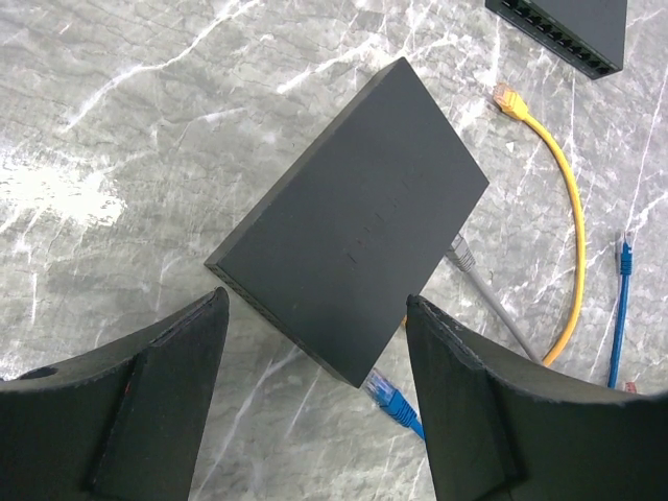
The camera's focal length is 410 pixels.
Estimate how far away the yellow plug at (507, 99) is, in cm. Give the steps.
Physical span: about 3.4 cm
Edge pixels: (494, 86), (525, 117)
Span in pixels = sqrt((525 - 494)^2 + (117 - 86)^2) = 44 px
Distance from the camera = focal length * physical span / span in pixels = 410 * 3.4 / 44 = 31.7 cm
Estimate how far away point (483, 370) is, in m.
0.081
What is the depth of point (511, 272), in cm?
31.8
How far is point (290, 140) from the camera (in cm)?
22.2
